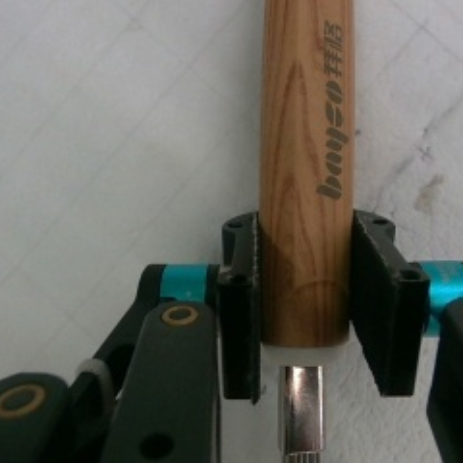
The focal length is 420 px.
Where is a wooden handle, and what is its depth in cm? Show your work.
Pixel: (307, 126)
Edge pixels: (260, 172), (353, 174)
Size in pixels = √((353 − 260)² + (174 − 172)²) = 93 px
Physical size ≈ 1.9 cm
Distance from the camera = focal length × physical size / size in pixels = 420 × 1.9 / 93 = 8.6 cm
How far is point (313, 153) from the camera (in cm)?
8.3
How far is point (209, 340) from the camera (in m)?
0.063
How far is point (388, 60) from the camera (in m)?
0.108
